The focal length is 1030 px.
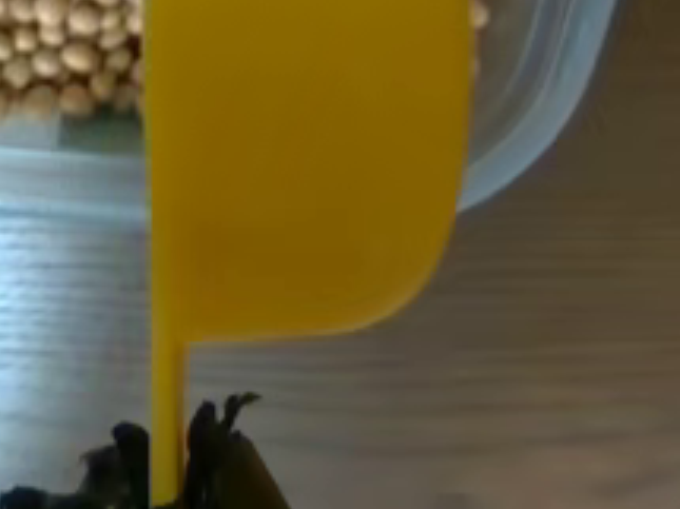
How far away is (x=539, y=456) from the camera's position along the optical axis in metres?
0.352

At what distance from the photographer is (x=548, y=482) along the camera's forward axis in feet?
1.176

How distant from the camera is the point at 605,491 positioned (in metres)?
0.364

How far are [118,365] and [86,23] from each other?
5.49 inches

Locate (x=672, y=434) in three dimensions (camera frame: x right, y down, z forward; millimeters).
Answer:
(101, 55, 355)

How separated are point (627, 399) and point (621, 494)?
0.131 feet

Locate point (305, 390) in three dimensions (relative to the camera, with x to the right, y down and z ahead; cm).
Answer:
(-1.2, 4.1, 32.3)

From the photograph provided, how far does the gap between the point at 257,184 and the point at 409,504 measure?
27.5 cm

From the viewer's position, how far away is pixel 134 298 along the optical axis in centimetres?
29.7

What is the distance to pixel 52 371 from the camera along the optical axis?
12.03 inches

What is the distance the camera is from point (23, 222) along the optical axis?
0.908 ft

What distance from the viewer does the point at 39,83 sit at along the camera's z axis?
0.199 metres

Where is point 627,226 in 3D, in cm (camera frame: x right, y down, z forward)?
(7.8, -0.9, 30.8)

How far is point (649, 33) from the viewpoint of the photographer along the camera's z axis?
0.910 feet

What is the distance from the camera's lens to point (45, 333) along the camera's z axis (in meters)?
0.297

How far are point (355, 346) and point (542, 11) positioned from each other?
0.470 ft

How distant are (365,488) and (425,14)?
0.880ft

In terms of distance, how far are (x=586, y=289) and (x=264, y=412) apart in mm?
102
